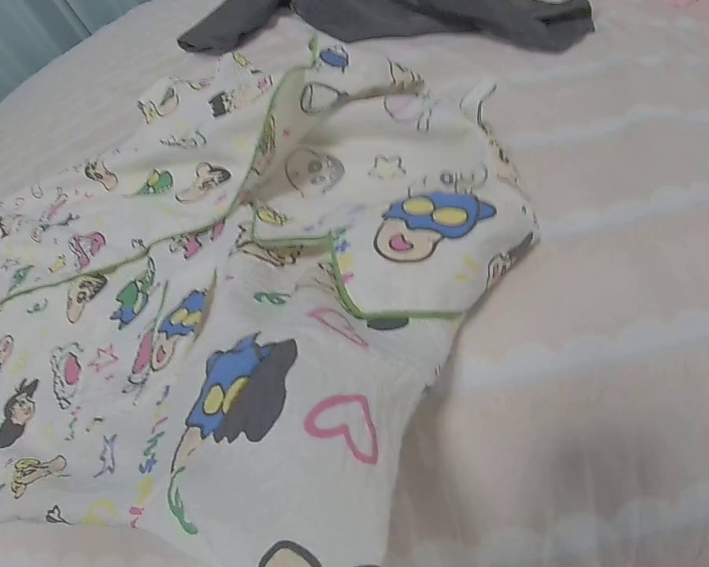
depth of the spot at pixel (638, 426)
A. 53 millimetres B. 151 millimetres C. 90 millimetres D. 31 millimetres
B
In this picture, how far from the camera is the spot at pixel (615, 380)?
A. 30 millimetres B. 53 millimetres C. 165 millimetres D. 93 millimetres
C
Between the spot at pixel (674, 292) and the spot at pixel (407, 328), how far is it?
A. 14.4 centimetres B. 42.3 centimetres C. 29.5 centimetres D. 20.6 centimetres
A
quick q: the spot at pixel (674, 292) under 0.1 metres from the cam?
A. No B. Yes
A
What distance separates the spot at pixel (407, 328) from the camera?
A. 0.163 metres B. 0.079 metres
A
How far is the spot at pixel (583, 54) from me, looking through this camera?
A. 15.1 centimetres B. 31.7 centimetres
B
